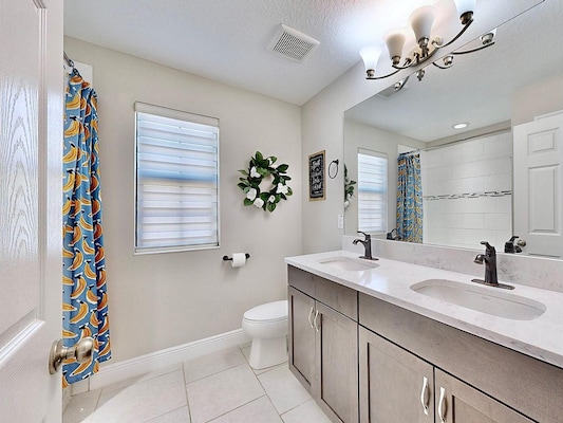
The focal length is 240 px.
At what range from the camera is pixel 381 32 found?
1544 millimetres

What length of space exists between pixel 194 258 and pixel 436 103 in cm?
211

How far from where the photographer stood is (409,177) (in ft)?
5.28

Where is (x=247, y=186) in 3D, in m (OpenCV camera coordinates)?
(-0.30, -0.23, 2.29)

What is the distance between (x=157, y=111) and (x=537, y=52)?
232 cm

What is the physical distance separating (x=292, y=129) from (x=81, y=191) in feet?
6.04

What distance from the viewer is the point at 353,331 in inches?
46.6

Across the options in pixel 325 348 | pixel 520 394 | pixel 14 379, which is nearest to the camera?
pixel 14 379

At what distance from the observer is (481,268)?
118cm

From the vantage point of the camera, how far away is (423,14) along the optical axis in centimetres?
127

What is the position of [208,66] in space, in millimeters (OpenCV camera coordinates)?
(-574, -1166, 1995)

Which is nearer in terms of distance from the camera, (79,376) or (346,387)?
(346,387)

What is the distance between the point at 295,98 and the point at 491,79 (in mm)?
1663

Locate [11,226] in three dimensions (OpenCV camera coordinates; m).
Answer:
(-0.44, 0.03, 0.43)

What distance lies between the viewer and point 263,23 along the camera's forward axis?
5.09 feet

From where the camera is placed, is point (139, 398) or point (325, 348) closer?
point (325, 348)

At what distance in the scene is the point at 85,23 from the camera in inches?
63.3

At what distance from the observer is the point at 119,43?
1.78 metres

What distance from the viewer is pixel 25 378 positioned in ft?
1.51

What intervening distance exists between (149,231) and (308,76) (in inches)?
72.2

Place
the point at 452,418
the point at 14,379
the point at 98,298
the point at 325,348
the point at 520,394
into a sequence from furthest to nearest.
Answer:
1. the point at 98,298
2. the point at 325,348
3. the point at 452,418
4. the point at 520,394
5. the point at 14,379

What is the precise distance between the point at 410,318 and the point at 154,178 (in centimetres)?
196

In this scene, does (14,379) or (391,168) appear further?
(391,168)
